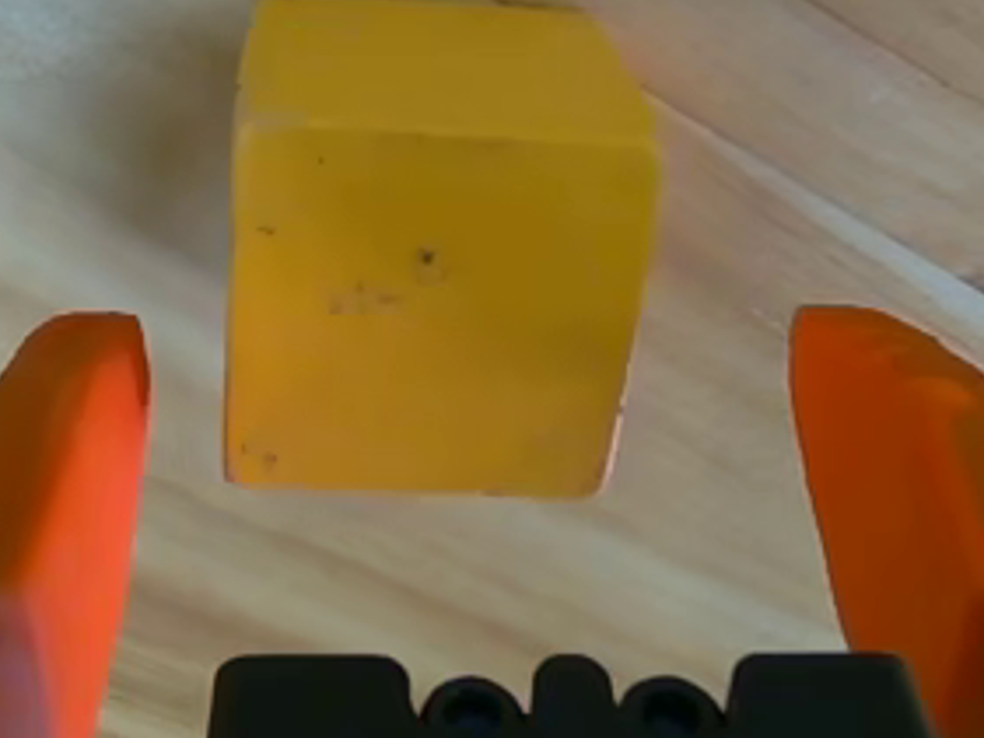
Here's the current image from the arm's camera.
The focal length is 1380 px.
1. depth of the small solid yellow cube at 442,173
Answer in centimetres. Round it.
Maybe 12 centimetres.
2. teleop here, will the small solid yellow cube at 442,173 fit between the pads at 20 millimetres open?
No.
